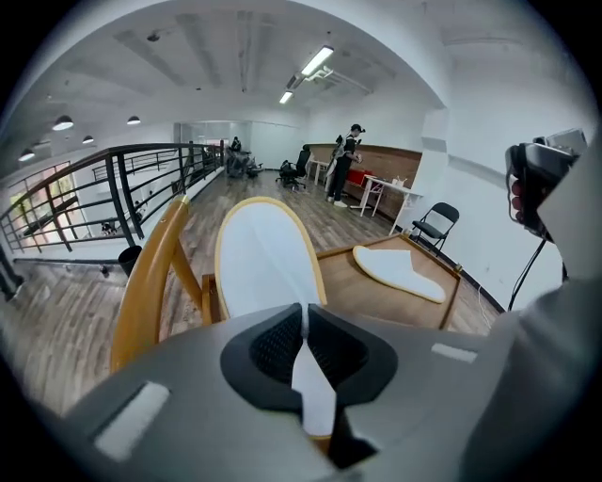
- I'd like the distance from the camera to the folding chair @ (433, 223). Give it in m.
= 1.72
- I'd like the distance from the camera to pixel (201, 121). Give it in m.
= 4.15
- Tell me how far into the scene pixel (402, 296) sits, measured from the camera. Give it in m.
= 0.25
- What's the camera's distance to pixel (320, 164)? Give it in m.
= 4.13
